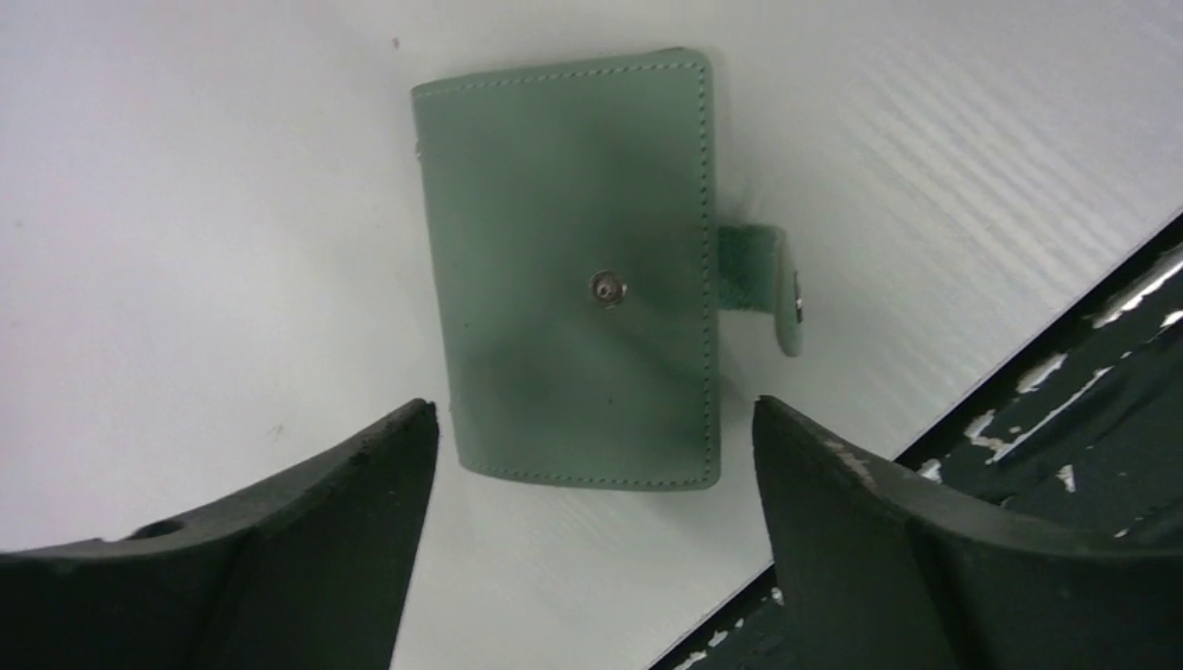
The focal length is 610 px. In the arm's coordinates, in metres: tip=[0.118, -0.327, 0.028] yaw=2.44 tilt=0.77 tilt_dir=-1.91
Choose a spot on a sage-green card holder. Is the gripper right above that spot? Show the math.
Sage-green card holder: pixel (568, 147)
Going straight down, the gripper lands at: (595, 410)
Offset right in the picture ≈ -0.005 m
Offset up in the picture ≈ 0.064 m
Picture right, in the arm's axes = (cos(yaw), sin(yaw)) = (cos(2.44), sin(2.44)) = (-0.764, 0.645)
Picture up, in the arm's axes = (-sin(yaw), cos(yaw)) = (-0.645, -0.764)
Move = offset right * picture right + offset up * picture up = -0.005 * (-0.764, 0.645) + 0.064 * (-0.645, -0.764) = (-0.037, -0.052) m
Goal = tip + move = (0.118, -0.327) + (-0.037, -0.052) = (0.081, -0.379) m
Length of the move = sqrt((-0.037)^2 + (-0.052)^2) = 0.064 m
Lined up (within 0.02 m)? 0.064 >= 0.02, so no
